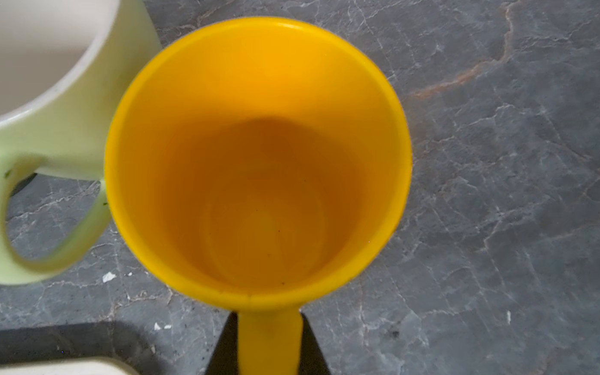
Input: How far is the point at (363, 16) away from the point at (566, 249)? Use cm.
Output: 18.9 cm
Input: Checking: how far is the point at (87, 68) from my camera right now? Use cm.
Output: 7.0 cm
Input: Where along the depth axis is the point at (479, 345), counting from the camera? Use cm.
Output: 18.2 cm
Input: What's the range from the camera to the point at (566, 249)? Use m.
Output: 0.199 m
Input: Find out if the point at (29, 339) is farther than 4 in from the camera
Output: yes
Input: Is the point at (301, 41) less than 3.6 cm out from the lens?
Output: no
